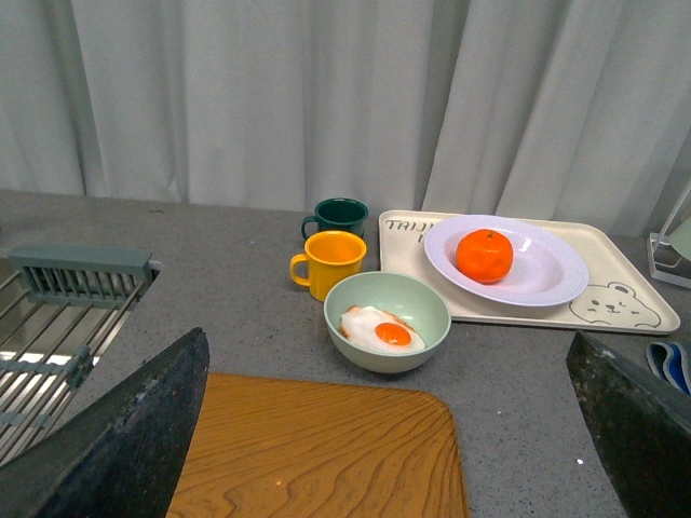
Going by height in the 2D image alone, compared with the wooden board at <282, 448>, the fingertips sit higher.
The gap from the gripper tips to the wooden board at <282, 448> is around 29.7 cm.
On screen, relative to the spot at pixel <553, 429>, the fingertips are higher.
